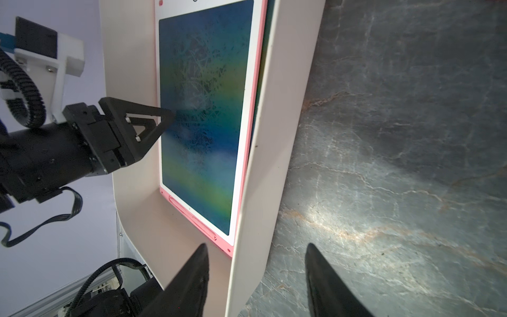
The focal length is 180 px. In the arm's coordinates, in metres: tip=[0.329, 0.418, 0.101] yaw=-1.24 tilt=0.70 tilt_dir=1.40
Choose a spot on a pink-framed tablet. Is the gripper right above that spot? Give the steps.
Pink-framed tablet: at (208, 33)
Spot straight below the gripper: (312, 200)
Offset right in the picture ≈ -0.105 m
Offset up in the picture ≈ 0.150 m
Picture right, in the arm's axes = (cos(yaw), sin(yaw)) = (cos(-1.24), sin(-1.24)) = (0.325, -0.946)
Picture up, in the arm's axes = (-sin(yaw), cos(yaw)) = (0.946, 0.325)
Move = offset right * picture right + offset up * picture up = -0.105 * (0.325, -0.946) + 0.150 * (0.946, 0.325) = (0.108, 0.148) m
Target = tip + move = (0.329, 0.418) + (0.108, 0.148) = (0.437, 0.566) m
Distance to move = sqrt(0.108^2 + 0.148^2) = 0.183 m
Lined up (within 0.02 m)? 0.183 >= 0.02, so no
